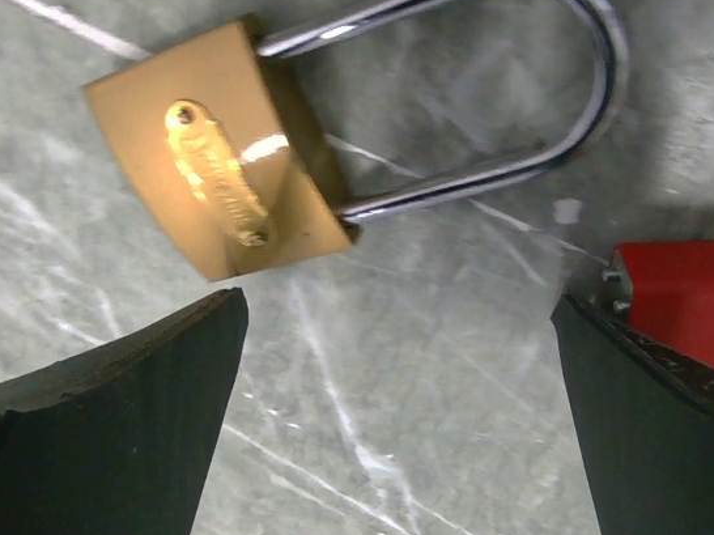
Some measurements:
(1) is the padlock over 0.035 m wide
Return a boolean.
Solution: True
(2) Whats the length of the padlock
Solution: 0.113 m
